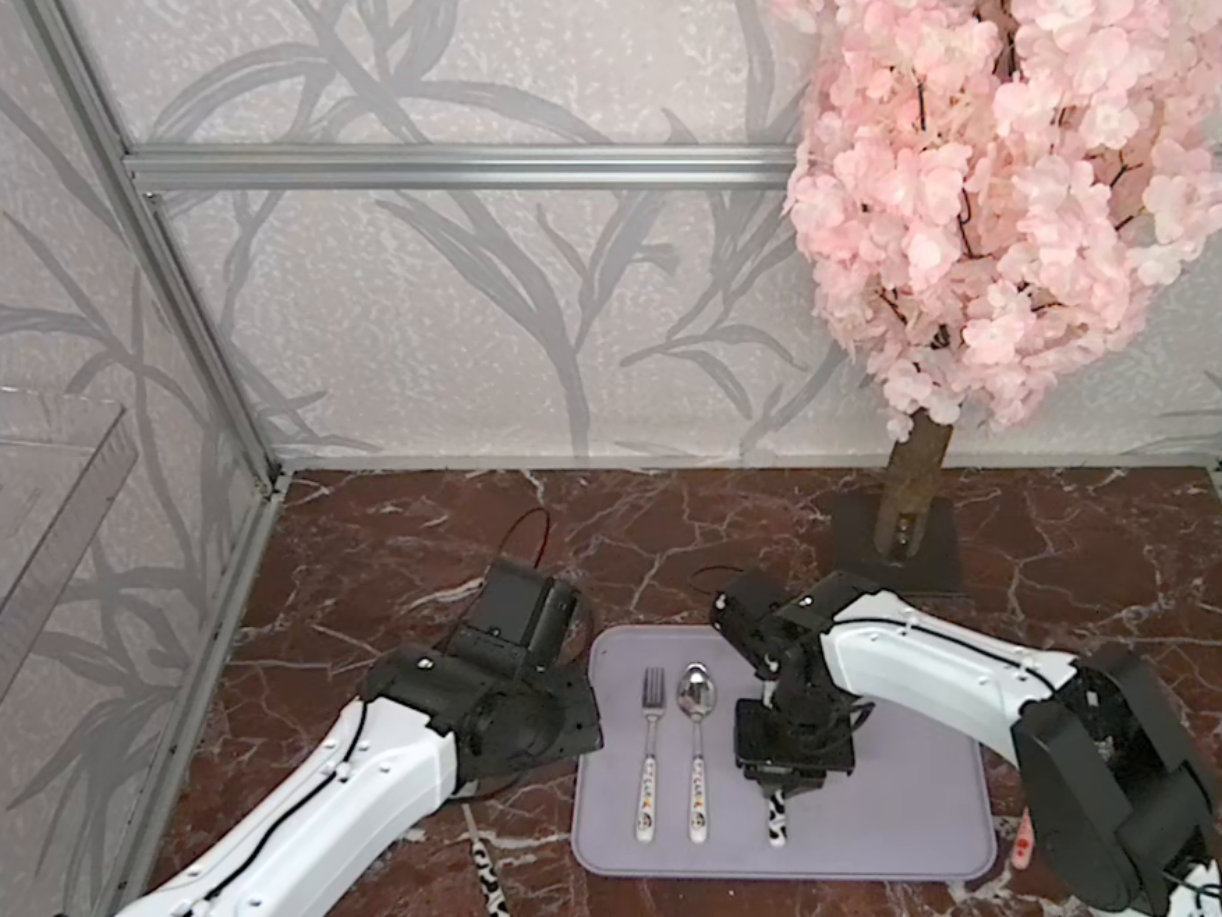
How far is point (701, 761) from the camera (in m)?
0.974
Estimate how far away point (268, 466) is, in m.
1.247
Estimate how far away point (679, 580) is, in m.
1.131
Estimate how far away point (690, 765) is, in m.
0.973
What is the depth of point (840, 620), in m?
0.713
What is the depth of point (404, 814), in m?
0.549
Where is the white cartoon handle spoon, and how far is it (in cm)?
(695, 683), 101.0 cm
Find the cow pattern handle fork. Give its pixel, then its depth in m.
(498, 916), 0.873 m
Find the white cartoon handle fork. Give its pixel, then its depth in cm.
(655, 687), 102.9 cm
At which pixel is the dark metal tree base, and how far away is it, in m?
(854, 523), 1.192 m
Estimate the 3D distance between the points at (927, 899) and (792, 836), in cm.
12.8
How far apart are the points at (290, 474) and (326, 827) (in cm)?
83.2
